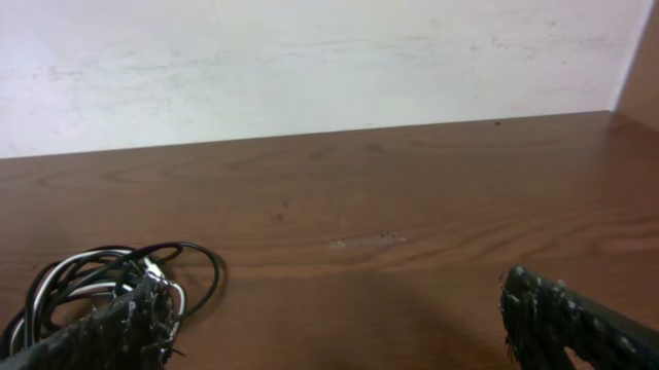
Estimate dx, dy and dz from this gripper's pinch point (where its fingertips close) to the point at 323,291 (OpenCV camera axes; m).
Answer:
(-0.002, 0.063, 0.209)

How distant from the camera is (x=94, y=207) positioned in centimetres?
44.9

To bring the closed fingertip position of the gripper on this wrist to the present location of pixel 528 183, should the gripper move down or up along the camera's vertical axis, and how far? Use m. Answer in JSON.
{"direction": "up", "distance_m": 0.035}

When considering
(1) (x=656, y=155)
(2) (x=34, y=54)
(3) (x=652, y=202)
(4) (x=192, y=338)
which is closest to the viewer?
(4) (x=192, y=338)

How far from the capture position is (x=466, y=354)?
244 millimetres

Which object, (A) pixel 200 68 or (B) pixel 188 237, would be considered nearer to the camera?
(B) pixel 188 237

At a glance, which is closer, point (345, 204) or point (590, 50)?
point (345, 204)

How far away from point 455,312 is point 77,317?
0.33m

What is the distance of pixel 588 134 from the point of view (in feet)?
1.76

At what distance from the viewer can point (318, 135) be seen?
0.60 m

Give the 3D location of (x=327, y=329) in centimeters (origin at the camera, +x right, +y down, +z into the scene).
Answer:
(0.1, 11.9, 27.1)

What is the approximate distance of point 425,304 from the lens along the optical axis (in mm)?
284

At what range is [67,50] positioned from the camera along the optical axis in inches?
20.48

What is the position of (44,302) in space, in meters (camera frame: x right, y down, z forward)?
(-0.216, 0.092, 0.254)

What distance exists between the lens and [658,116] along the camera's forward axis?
53.5 centimetres

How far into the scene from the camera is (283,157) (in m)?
0.53

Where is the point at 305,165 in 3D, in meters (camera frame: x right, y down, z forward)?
(-0.032, -0.027, 0.506)

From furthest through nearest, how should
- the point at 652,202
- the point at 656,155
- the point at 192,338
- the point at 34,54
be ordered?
1. the point at 34,54
2. the point at 656,155
3. the point at 652,202
4. the point at 192,338

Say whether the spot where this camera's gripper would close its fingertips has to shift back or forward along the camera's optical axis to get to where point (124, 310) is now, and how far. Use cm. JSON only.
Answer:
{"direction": "back", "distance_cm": 1.9}

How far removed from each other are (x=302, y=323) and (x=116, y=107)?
51.1 centimetres

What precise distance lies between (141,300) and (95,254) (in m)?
0.27

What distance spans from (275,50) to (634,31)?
587 mm

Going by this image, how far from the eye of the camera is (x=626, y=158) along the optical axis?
0.47 meters

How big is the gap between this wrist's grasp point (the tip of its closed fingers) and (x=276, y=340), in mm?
196

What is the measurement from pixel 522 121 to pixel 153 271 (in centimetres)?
62.1

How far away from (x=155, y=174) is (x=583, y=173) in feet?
2.00

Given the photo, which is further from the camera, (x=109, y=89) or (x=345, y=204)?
(x=109, y=89)
